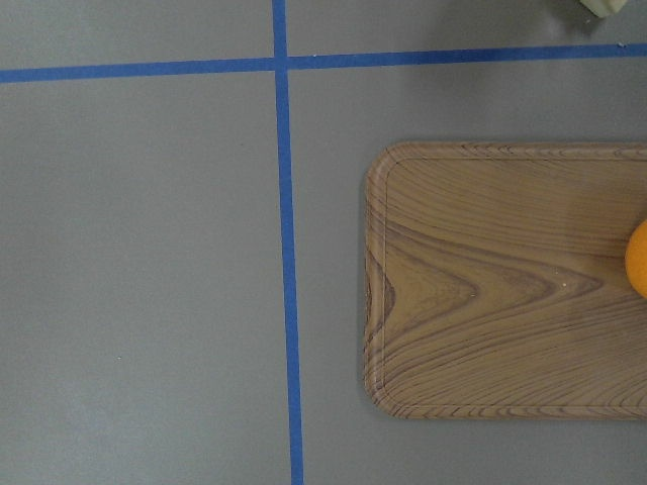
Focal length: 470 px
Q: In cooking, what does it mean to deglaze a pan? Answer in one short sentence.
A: It means adding liquid to a hot pan to loosen the browned bits stuck to the bottom.
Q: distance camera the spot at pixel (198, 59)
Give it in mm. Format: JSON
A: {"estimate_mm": 369}
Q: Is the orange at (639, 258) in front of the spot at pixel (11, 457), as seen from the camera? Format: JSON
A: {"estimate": true}
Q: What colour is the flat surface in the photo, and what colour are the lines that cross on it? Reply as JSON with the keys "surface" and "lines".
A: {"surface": "grey", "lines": "blue"}
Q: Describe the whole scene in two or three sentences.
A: A brown wood-grain tray with rounded corners lies on a grey surface marked with crossing blue lines. A rounded orange object is partly visible at the right edge, over the tray. Part of a pale, cream-coloured object shows at the top right.
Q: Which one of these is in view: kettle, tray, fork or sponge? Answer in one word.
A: Tray
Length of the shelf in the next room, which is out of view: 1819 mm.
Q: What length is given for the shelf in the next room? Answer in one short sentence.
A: The shelf's length is given as 1819 mm.
